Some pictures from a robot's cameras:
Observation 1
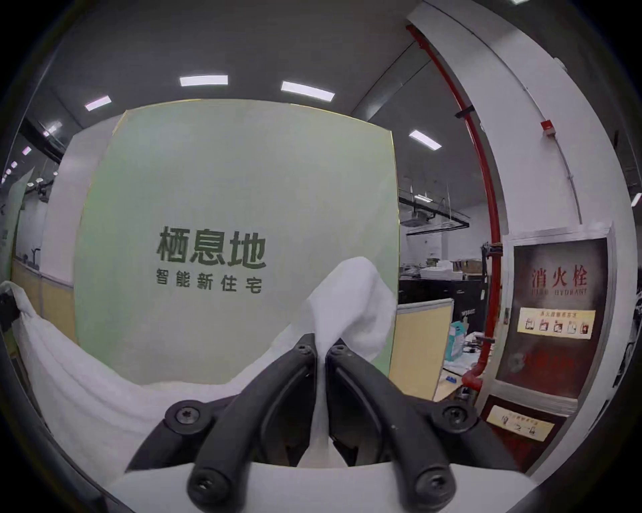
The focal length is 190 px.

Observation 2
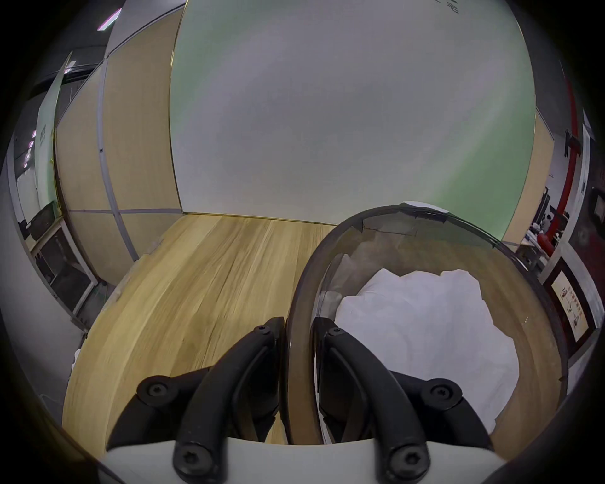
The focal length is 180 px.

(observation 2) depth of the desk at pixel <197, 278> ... 28.3 centimetres
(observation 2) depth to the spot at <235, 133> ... 33.1 centimetres
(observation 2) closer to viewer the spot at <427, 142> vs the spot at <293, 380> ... The spot at <293, 380>
